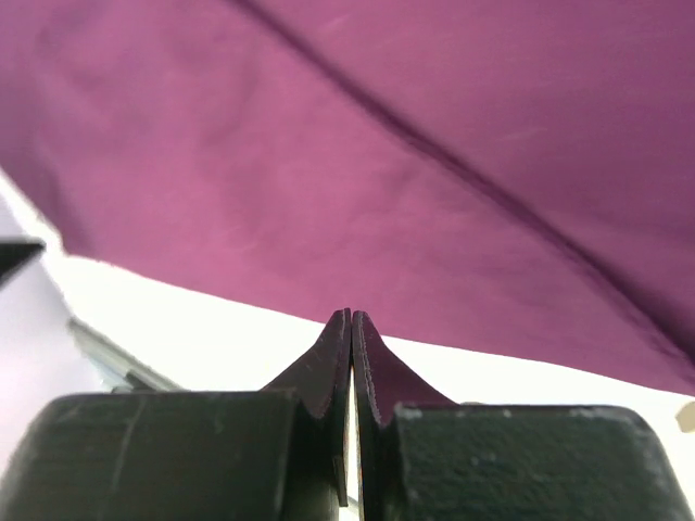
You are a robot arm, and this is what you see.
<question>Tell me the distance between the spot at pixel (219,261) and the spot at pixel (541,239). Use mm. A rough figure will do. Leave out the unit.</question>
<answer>197</answer>
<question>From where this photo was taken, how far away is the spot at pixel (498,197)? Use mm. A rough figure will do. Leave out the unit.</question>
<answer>171</answer>
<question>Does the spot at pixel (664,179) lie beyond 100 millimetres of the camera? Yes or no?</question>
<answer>Yes.</answer>
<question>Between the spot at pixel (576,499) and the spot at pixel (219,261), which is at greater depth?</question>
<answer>spot at pixel (219,261)</answer>
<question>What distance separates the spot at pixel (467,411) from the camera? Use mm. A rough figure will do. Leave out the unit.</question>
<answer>33</answer>
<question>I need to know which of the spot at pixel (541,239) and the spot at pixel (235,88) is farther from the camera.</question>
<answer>spot at pixel (235,88)</answer>
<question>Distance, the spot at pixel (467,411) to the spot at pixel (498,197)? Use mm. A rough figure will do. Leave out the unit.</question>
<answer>152</answer>
